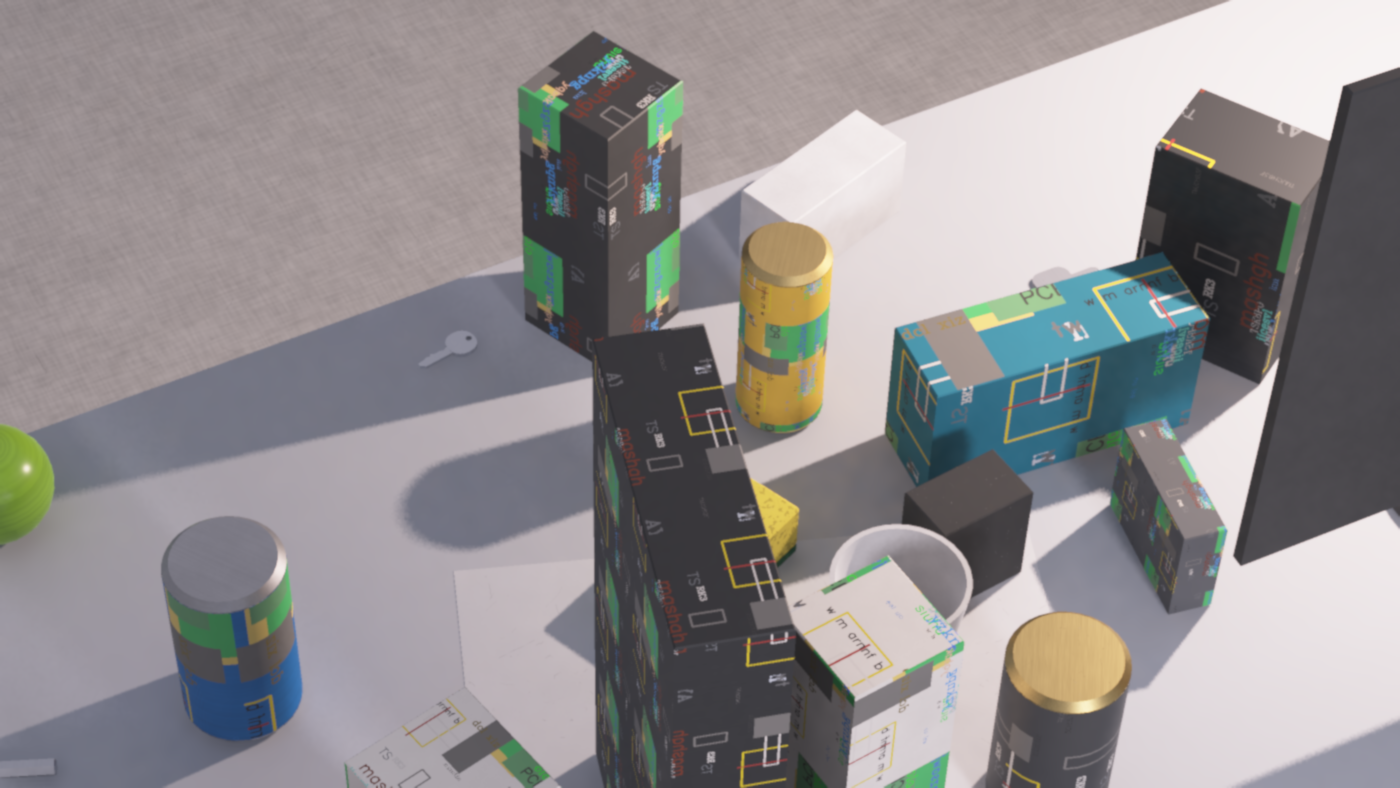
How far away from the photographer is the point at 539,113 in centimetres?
177.0

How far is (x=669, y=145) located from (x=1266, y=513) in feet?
1.37

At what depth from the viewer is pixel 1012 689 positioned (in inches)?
62.45

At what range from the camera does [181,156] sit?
9.674ft

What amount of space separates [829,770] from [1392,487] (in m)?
0.36

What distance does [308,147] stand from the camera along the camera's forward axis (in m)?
2.96

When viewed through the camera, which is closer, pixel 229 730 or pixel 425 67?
pixel 229 730

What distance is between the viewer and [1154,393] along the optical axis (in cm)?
182.8

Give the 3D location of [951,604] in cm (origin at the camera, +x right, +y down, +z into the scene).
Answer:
(13.9, 11.6, 170.0)

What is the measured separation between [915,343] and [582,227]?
208 millimetres

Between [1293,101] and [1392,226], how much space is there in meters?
0.59

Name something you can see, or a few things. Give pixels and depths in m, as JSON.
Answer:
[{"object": "box", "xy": [1167, 516], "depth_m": 1.732}]

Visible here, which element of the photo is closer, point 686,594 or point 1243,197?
point 686,594

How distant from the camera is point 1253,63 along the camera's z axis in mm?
2089

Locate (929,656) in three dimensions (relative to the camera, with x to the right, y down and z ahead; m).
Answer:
(0.112, 0.128, 1.496)

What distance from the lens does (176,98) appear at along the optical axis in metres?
3.00

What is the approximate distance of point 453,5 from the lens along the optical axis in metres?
3.11

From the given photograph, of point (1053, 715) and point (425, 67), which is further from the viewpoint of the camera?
point (425, 67)
